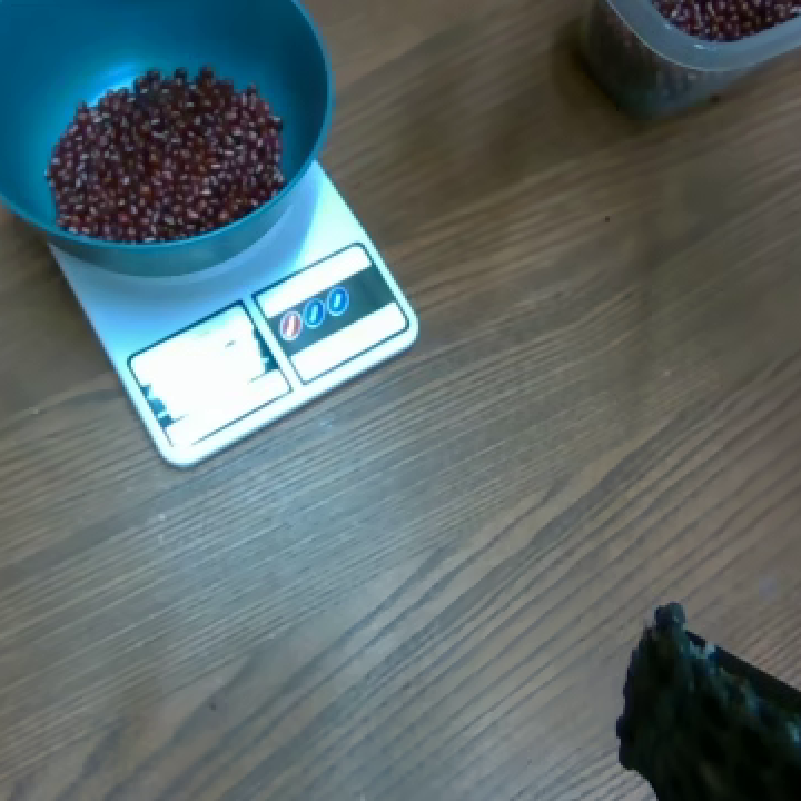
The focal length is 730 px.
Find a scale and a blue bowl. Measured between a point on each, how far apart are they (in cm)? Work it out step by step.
Scale: at (239, 337), depth: about 37.5 cm
Blue bowl: at (56, 52), depth: about 36.3 cm
Offset across the image: about 17.0 cm
Depth offset = 37.5 - 36.3 = 1.2 cm
Distance = sqrt(offset across the image^2 + depth offset^2) = sqrt(17.0^2 + 1.2^2) = 17.0 cm
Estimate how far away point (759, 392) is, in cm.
40.0
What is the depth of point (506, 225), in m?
0.425
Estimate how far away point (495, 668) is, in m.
0.350
